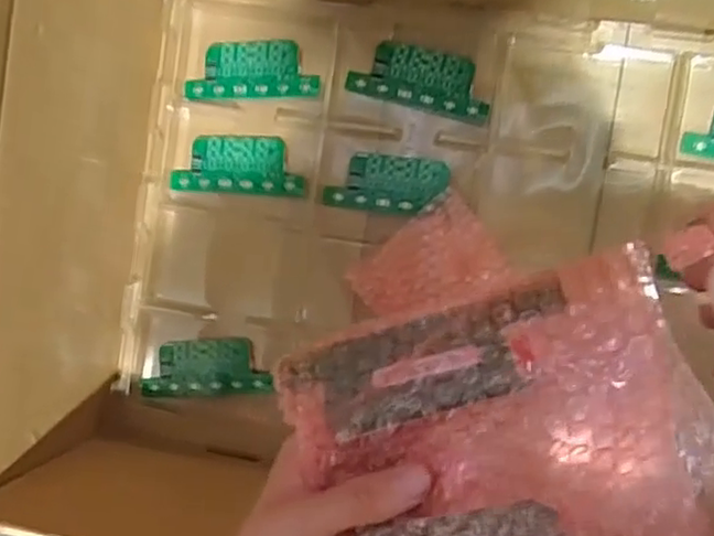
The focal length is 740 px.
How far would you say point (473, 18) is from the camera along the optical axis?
682mm

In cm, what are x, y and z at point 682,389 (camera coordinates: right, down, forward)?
(13.9, 5.2, 31.7)

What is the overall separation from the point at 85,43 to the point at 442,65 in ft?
1.018

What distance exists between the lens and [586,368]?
294mm

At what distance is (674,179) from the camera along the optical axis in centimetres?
66.8

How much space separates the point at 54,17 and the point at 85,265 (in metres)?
0.221

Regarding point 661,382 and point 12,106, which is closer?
point 661,382

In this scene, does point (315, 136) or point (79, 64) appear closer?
point (79, 64)

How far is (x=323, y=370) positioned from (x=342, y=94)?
41.8 centimetres

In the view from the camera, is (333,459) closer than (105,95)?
Yes

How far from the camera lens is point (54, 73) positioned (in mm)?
577

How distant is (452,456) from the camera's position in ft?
1.016

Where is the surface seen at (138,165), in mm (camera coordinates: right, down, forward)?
(-216, -100, 730)

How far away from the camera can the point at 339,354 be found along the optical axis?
348 millimetres

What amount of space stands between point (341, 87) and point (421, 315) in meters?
0.407

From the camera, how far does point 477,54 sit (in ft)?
2.216

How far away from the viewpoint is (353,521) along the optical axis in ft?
0.994

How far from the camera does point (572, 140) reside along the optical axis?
0.684m

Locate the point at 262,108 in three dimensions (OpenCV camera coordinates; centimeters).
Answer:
(-9.1, -15.3, 71.3)

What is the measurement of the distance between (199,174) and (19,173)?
0.203 meters

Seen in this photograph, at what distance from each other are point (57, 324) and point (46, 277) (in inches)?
2.05

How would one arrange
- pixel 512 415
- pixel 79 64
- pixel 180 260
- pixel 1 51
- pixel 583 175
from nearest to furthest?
pixel 512 415 → pixel 1 51 → pixel 79 64 → pixel 583 175 → pixel 180 260

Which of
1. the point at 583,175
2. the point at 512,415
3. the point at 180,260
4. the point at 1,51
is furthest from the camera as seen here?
the point at 180,260
